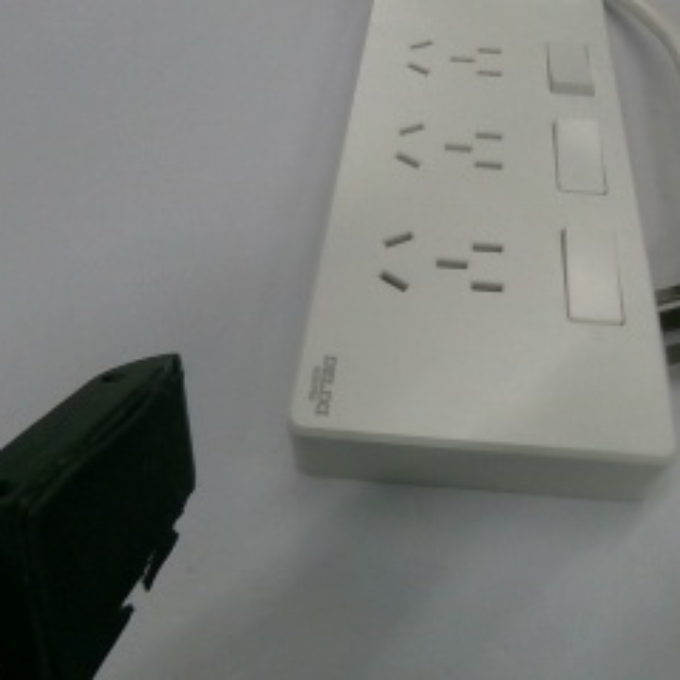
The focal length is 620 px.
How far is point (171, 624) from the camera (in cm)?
13.5
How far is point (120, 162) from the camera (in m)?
0.21
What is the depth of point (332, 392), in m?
0.14
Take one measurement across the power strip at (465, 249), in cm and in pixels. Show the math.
True size ~ 8.4 cm
Edges: (324, 249), (644, 249)
Size in pixels = 644 - 324 = 320 px
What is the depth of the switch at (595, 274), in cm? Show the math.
True size ~ 1.3 cm
Edges: (568, 274), (619, 274)
Size in pixels = 619 - 568 = 51 px
Depth = focal length * true size / size in pixels = 620 * 1.3 / 51 = 15.8 cm
